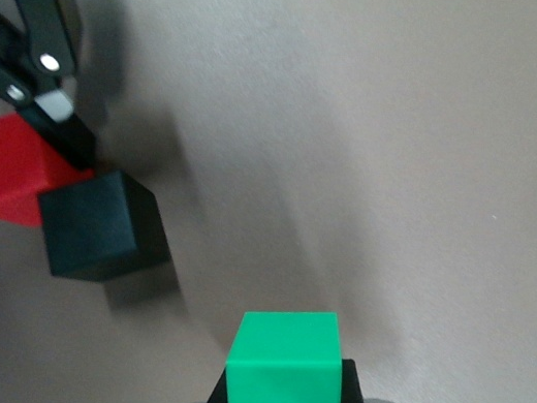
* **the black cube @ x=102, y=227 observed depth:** 153 mm.
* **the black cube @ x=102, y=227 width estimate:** 46 mm.
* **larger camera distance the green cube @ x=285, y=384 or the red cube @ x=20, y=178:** The red cube.
